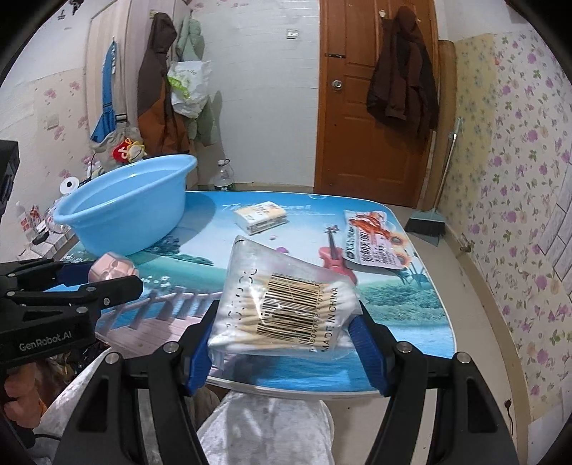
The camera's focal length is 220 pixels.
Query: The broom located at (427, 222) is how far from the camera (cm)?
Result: 122.6 centimeters
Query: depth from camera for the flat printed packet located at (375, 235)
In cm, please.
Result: 28.0 centimeters
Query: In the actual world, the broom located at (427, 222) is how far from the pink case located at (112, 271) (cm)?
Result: 153.8 centimeters
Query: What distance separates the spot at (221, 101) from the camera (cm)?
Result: 132.5 centimeters
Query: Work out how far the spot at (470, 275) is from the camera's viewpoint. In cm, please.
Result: 93.1 centimeters
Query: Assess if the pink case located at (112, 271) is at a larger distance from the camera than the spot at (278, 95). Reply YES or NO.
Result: NO
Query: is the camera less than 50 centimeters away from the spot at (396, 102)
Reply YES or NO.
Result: NO
